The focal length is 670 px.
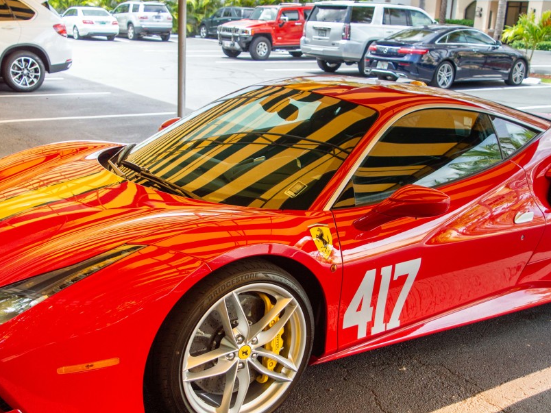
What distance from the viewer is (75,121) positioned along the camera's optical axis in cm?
948

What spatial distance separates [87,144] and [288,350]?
197cm

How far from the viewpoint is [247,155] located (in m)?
3.20

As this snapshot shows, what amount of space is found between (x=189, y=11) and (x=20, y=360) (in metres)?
36.2

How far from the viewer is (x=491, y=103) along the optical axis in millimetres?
3738

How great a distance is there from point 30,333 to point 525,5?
40.9 meters

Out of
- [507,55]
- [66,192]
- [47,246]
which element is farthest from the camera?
[507,55]

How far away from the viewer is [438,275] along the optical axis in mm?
3114

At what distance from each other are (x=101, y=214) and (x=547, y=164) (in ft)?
7.71

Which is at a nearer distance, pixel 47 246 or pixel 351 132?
pixel 47 246

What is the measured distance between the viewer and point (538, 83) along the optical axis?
58.1 ft

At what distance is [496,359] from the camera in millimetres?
3435

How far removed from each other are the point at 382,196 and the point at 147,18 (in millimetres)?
26345

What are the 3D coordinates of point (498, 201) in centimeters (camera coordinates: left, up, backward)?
(-109, 2, -333)

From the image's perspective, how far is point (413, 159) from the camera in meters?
3.23

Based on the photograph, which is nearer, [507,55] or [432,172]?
[432,172]

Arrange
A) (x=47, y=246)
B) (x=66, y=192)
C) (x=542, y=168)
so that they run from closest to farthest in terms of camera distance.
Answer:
(x=47, y=246)
(x=66, y=192)
(x=542, y=168)

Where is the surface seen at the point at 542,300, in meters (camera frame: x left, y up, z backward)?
(-1.43, -0.50, -3.63)

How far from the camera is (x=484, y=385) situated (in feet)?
10.4

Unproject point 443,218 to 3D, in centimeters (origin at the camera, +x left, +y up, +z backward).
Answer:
(-77, -6, -311)

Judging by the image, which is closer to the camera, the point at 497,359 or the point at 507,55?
the point at 497,359

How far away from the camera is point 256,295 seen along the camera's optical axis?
268 centimetres

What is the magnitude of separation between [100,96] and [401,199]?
33.1 ft
